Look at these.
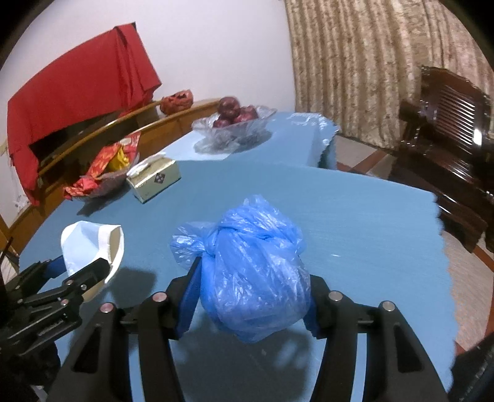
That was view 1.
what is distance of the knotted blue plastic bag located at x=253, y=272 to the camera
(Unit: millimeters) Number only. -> 92
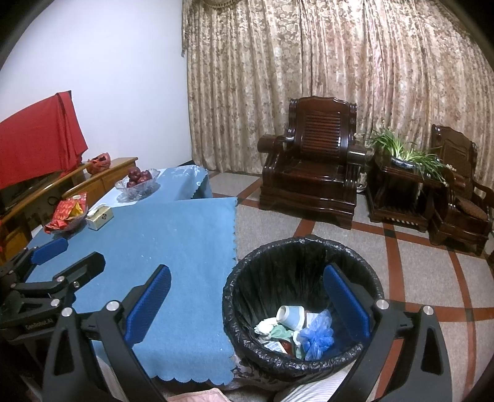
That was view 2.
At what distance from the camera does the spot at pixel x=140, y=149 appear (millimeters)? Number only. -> 1946
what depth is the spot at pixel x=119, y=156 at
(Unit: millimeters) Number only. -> 1710
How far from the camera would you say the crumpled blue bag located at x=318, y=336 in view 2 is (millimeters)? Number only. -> 373
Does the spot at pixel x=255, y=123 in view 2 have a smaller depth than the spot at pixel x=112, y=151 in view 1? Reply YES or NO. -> NO.
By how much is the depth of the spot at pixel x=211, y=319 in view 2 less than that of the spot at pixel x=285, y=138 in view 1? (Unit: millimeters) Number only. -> 223
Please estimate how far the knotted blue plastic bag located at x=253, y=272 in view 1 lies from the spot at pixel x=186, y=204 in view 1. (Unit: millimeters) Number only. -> 297
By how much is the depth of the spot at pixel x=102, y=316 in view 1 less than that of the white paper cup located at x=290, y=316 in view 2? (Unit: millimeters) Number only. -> 414
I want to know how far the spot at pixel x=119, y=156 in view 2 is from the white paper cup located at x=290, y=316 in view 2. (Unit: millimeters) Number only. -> 2172
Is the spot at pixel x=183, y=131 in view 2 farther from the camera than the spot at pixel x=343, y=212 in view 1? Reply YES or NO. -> YES.
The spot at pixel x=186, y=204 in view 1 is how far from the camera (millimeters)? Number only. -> 359
